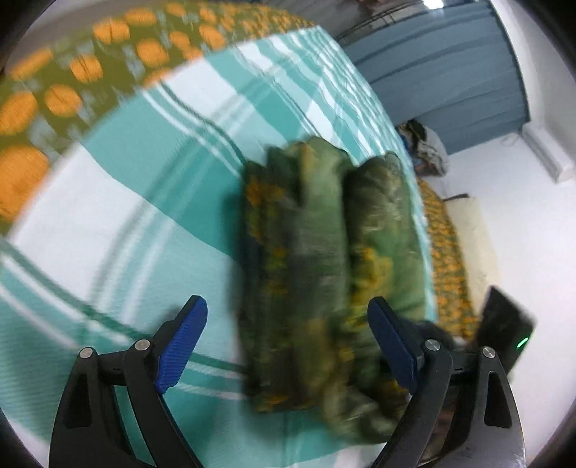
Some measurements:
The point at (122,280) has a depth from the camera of 9.3 centimetres.
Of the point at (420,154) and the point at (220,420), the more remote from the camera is the point at (420,154).
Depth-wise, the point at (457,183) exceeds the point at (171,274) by 180.1 centimetres.
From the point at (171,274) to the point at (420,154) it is 271.3 centimetres.
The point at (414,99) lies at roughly 169.7 centimetres from the camera.
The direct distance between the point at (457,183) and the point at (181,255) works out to 276.1 centimetres.
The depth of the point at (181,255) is 12.5 centimetres.
